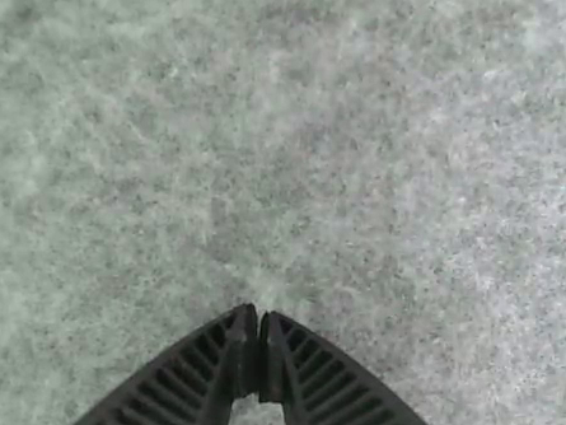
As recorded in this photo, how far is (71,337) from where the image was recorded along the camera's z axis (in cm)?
12.7

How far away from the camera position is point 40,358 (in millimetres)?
126

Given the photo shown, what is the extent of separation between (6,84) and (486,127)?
0.112 metres

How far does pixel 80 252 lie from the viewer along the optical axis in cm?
12.9

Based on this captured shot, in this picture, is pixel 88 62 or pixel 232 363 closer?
pixel 232 363

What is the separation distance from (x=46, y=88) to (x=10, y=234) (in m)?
0.033

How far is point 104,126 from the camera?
13.2 centimetres

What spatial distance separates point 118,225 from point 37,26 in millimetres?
48

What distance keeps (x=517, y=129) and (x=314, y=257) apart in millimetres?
61

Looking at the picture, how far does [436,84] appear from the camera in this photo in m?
0.142

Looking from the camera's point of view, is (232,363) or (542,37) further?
(542,37)

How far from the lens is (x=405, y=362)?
135mm

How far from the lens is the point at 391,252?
137 millimetres

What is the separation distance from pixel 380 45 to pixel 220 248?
63 millimetres

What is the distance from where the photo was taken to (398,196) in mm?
138

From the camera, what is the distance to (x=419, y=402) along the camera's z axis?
13.5cm

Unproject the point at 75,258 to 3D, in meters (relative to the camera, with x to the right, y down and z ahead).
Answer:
(-0.046, 0.010, 0.129)

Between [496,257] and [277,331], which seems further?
[496,257]

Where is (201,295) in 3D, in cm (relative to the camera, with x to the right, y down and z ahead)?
(-1.9, 1.9, 13.1)

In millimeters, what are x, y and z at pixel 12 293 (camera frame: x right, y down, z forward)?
(-59, 18, 127)
